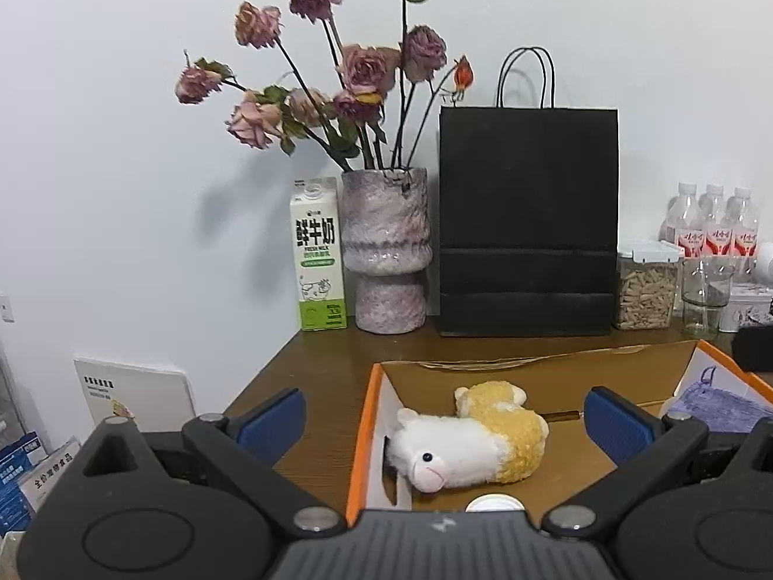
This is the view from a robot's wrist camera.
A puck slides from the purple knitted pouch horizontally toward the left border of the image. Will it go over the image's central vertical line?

Yes.

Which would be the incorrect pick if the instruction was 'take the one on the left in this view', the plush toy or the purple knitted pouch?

The purple knitted pouch.

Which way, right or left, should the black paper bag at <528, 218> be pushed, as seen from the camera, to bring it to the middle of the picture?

Left.

